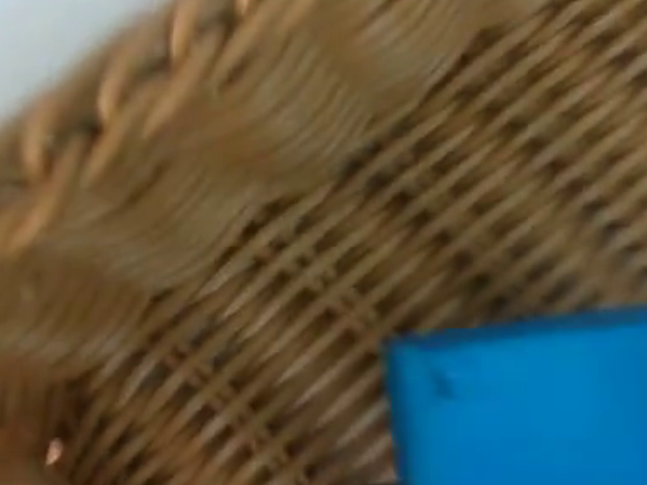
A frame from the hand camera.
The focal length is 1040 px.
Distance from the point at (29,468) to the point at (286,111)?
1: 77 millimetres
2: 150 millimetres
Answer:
1
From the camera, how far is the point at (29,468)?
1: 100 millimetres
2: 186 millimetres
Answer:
2
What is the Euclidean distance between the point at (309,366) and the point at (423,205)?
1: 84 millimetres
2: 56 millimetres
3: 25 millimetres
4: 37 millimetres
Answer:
4
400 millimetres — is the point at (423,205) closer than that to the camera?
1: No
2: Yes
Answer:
2
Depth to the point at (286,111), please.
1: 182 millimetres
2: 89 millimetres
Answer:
1
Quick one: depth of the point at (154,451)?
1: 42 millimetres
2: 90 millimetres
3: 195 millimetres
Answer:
3
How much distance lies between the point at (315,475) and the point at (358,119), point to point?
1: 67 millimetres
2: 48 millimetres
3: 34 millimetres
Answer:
1
